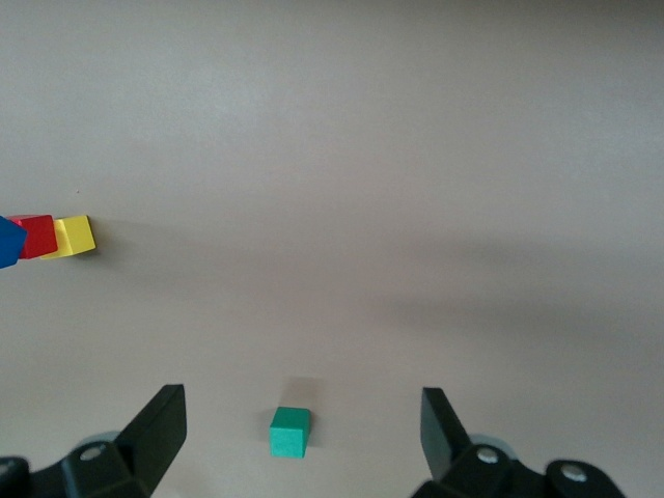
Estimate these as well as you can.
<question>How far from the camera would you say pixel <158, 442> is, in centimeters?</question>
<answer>12.6 centimeters</answer>
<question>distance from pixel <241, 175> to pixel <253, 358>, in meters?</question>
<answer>0.269 meters</answer>
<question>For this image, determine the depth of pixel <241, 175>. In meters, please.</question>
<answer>0.541 meters</answer>
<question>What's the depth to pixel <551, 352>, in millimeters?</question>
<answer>556 millimeters</answer>
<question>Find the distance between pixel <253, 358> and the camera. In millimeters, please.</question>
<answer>601 millimeters</answer>
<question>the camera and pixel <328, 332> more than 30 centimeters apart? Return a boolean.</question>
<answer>true</answer>
